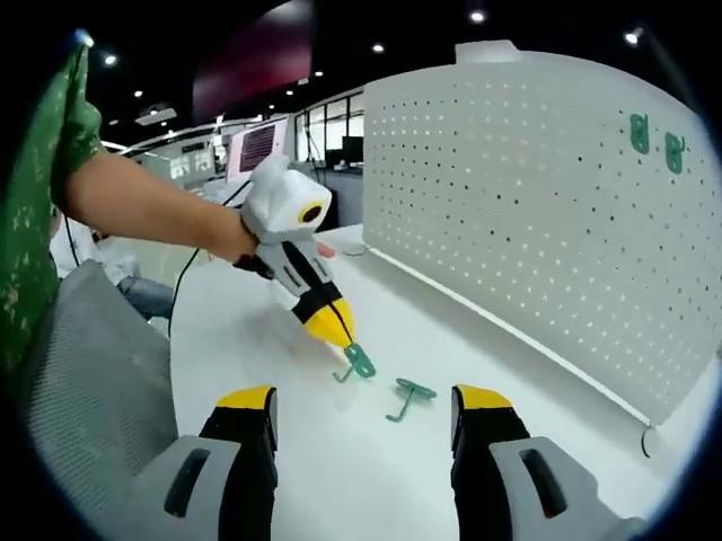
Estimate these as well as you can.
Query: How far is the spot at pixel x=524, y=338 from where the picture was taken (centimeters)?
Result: about 28.2 centimeters
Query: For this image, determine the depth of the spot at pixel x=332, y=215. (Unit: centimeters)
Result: about 248.4 centimeters
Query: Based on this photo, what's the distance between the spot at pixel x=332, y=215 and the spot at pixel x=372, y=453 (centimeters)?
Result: about 248.7 centimeters
